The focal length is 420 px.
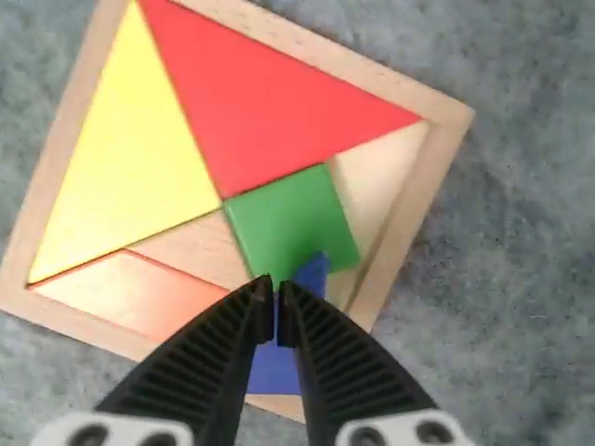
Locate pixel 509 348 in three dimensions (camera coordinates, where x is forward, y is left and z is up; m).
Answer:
(0.156, -0.080, -0.048)

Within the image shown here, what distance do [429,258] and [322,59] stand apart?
7.9cm

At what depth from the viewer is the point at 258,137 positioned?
13.9 centimetres

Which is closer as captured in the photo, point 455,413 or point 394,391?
point 394,391

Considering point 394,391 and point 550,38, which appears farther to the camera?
point 550,38

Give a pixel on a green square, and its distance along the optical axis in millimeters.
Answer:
[290,224], 140 millimeters

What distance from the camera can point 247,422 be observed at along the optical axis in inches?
6.22

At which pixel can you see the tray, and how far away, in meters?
(437,158), 0.140 meters

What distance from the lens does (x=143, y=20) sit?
133 mm

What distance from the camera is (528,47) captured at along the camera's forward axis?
0.477 ft

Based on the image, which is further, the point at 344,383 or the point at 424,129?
the point at 424,129

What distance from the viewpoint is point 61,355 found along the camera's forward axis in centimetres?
15.5

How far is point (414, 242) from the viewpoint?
0.152m

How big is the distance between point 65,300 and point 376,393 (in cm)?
11.1

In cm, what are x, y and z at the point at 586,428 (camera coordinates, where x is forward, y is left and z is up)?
(15.8, -11.1, -8.0)

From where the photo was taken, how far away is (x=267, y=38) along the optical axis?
5.26 inches

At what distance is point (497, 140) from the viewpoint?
0.149 m

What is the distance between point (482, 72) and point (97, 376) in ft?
0.574

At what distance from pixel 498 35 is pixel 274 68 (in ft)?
0.257
